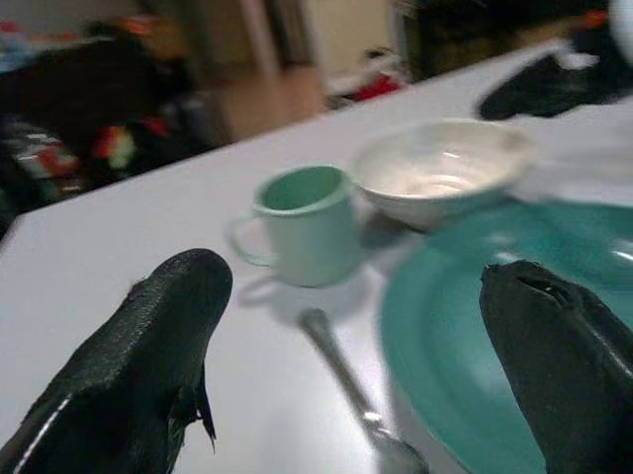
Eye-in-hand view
The camera is separated from pixel (526, 94) by 291 millimetres.
Looking through the camera, pixel (191, 403) is about 76 millimetres away.
Going straight from pixel (191, 403) to pixel (523, 94) covers 312 millimetres.
The depth of pixel (575, 105) is 276 millimetres.
Pixel (523, 94) appears at a camera distance of 292 millimetres.
Pixel (457, 444) appears at a camera distance of 176 millimetres.
Between pixel (558, 98) and pixel (142, 291), the more distant from the lens is pixel (558, 98).
